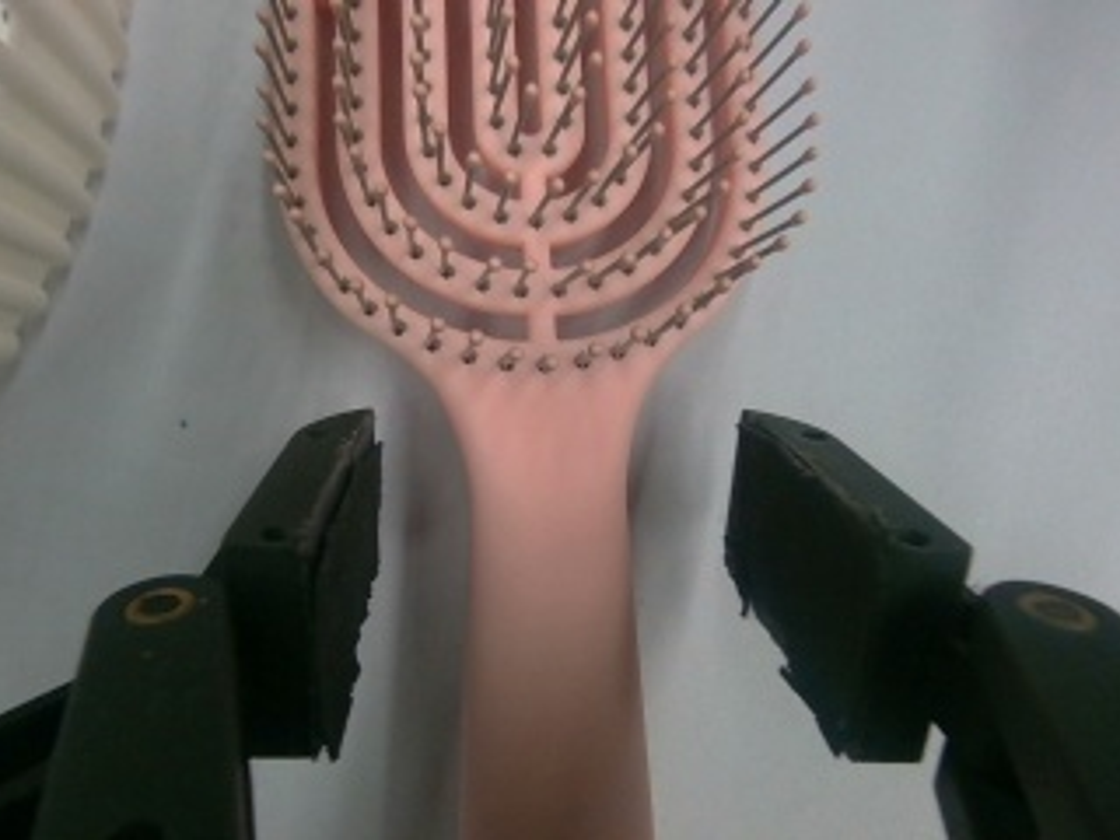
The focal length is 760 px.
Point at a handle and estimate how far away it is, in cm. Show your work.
Position in the image: (554, 708)
Endpoints: (469, 611), (633, 607)
Apparent span = sqrt((633 - 469)^2 + (611 - 607)^2) = 164 px
Physical span ≈ 1.9 cm
Depth = focal length * physical span / apparent span = 760 * 1.9 / 164 = 8.8 cm
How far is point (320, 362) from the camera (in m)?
0.119
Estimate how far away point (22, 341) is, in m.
0.116
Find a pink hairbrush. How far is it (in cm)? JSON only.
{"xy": [537, 155], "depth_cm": 9.4}
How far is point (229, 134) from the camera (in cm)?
11.9
